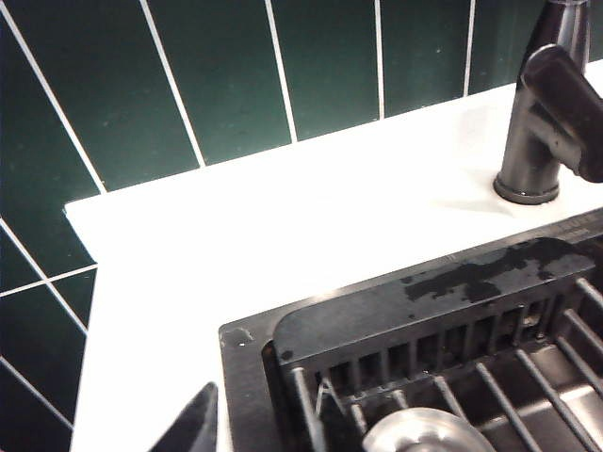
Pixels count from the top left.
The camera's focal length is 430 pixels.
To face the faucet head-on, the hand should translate 0.14m right and 0.02m up.
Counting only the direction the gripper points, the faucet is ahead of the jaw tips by 0.16m.
